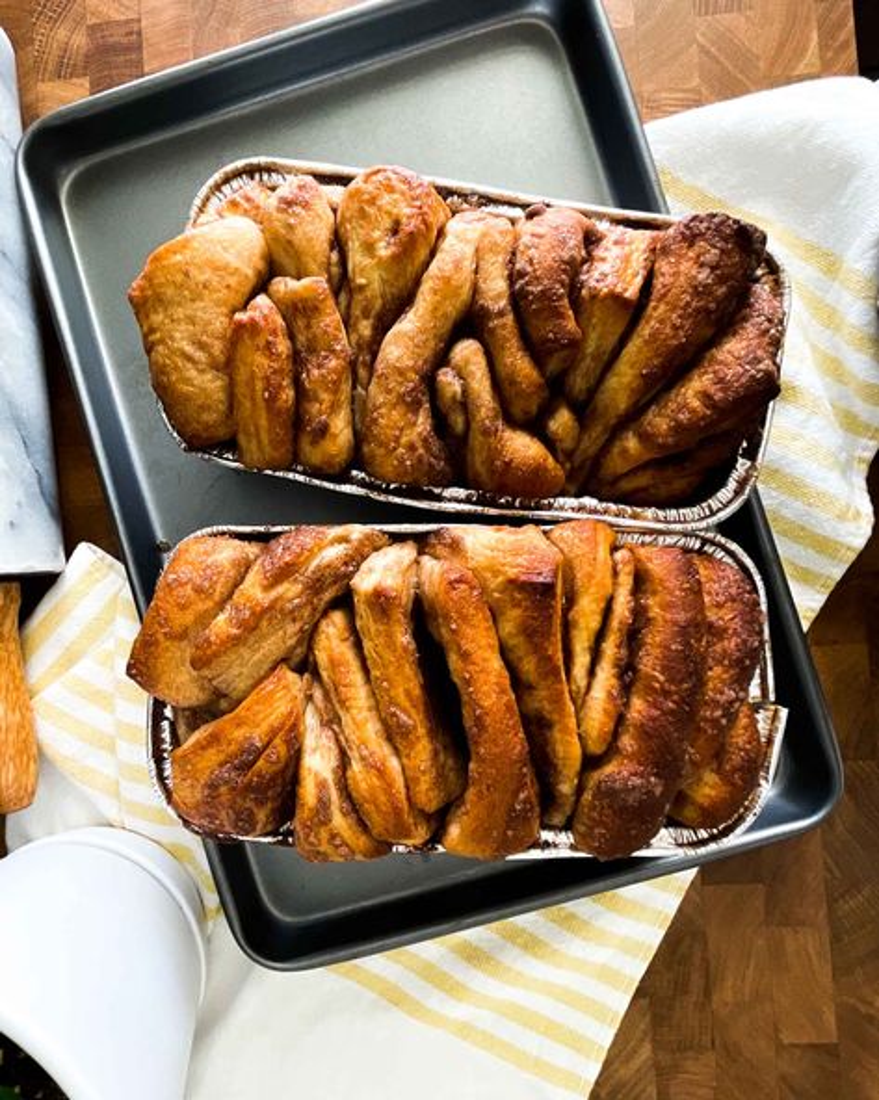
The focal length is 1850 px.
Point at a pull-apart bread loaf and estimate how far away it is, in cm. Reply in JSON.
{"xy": [463, 339], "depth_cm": 61.0}
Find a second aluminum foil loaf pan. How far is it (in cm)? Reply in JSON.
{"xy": [549, 837], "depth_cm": 60.2}
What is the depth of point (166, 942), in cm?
64.7
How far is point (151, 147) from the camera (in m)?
0.69
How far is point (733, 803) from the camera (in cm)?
60.5
